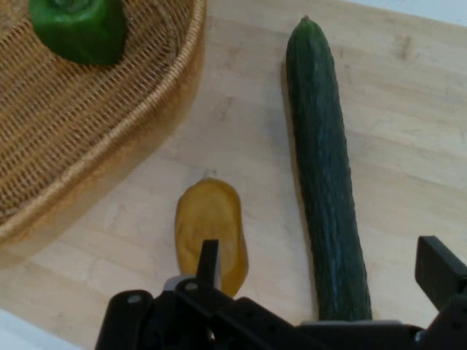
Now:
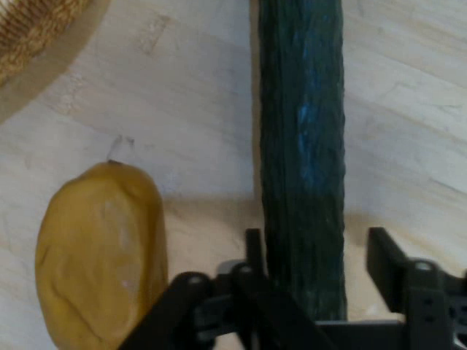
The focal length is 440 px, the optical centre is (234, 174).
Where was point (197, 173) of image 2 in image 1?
[258, 186]
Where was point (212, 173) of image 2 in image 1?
[267, 186]
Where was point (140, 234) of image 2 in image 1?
[233, 212]
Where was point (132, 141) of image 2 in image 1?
[215, 171]
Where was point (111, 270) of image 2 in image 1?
[219, 232]
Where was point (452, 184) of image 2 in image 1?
[422, 177]
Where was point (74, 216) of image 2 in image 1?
[195, 204]
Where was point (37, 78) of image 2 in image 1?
[154, 140]
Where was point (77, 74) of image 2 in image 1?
[178, 135]
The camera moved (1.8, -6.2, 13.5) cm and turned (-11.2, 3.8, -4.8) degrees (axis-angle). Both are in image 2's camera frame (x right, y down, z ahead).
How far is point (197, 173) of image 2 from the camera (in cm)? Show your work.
Match in image 1: (258, 186)
Lens distortion: small
With the camera's turn undone = (258, 186) rotated by (11.2, -3.8, 4.8) degrees = (231, 100)
Disparity in y = 100 − 173 = -73 px
Pixels from centre = 100 − 174 = -74 px
Depth = (focal length × move down − pixels from centre × move ahead) / disparity = (440 × (-6.2) − (-74) × 13.5) / (-73) = (-2728 − (-999)) / (-73) = -1729 / (-73) = 23.7 cm
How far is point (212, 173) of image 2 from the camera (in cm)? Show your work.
Match in image 1: (267, 186)
Lens distortion: small
With the camera's turn undone = (267, 186) rotated by (11.2, -3.8, 4.8) degrees = (240, 101)
Disparity in y = 101 − 173 = -72 px
Pixels from centre = 101 − 174 = -73 px
Depth = (focal length × move down − pixels from centre × move ahead) / disparity = (440 × (-6.2) − (-73) × 13.5) / (-72) = (-2728 − (-985.5)) / (-72) = -1742.5 / (-72) = 24.2 cm
